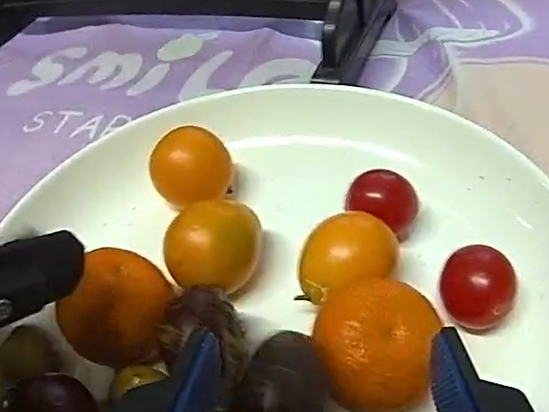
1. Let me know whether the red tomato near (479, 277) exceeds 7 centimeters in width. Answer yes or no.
No
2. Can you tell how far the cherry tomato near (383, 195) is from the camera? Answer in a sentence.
The camera depth at the cherry tomato near (383, 195) is 21.3 centimeters.
